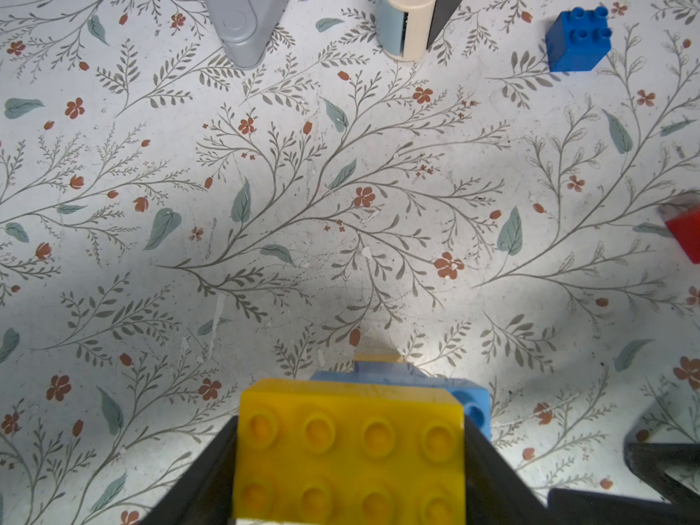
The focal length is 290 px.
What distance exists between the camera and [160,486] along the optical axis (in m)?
0.186

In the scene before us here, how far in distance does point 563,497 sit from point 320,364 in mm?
135

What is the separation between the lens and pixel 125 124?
0.230 m

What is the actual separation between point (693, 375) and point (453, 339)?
0.153 metres

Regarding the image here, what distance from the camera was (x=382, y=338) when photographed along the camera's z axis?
0.200 meters

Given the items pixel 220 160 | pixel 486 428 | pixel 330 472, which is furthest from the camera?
pixel 220 160

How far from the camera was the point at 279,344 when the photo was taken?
20.0 cm

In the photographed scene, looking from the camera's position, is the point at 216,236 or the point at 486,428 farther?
the point at 216,236

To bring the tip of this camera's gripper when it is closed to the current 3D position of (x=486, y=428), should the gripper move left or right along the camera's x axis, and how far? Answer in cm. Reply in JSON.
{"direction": "right", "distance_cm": 5.1}

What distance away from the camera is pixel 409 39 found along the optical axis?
21.6 cm

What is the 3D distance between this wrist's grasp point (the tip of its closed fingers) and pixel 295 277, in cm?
12.5

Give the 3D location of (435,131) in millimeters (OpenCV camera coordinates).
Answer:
(65, -93, 226)

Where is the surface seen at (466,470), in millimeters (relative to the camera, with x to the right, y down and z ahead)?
(32, 53, 81)

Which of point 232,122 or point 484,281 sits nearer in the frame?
point 484,281

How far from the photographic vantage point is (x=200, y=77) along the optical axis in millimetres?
236

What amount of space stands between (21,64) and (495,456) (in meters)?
0.407

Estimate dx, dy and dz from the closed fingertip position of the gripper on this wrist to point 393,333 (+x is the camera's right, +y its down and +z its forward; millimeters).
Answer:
(31, -5, 106)

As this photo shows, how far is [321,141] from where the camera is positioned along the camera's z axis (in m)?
0.225

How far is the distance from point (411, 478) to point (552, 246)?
19.3 cm

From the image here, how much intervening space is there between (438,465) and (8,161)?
0.350 meters

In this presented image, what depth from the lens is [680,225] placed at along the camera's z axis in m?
0.204

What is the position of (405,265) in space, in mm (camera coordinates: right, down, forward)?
(39, 2, 209)

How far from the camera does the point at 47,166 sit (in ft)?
0.739

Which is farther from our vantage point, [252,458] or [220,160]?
[220,160]

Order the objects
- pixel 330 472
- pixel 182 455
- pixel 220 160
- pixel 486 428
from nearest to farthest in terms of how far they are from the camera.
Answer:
pixel 330 472
pixel 486 428
pixel 182 455
pixel 220 160

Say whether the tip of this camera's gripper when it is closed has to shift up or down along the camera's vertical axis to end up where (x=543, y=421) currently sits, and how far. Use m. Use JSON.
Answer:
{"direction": "down", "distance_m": 0.045}

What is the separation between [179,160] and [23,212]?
0.403 ft
